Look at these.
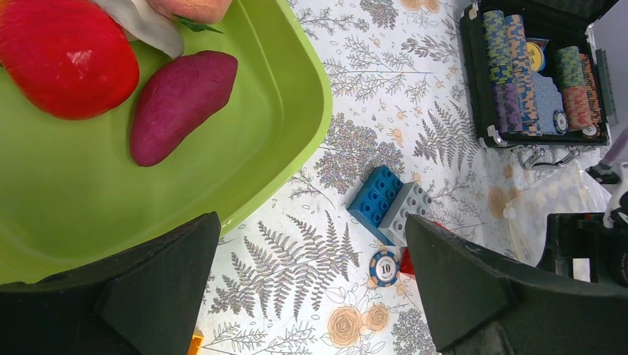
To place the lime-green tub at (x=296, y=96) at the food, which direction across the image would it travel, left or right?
Left.
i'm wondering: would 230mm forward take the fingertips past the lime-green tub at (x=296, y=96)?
Yes.
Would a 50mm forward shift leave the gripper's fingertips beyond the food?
No.
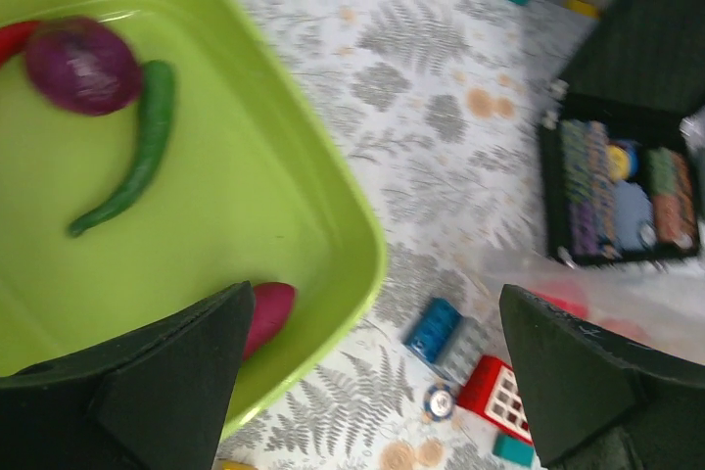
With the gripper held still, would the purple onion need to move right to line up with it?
Yes.
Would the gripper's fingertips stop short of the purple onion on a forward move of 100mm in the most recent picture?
Yes.
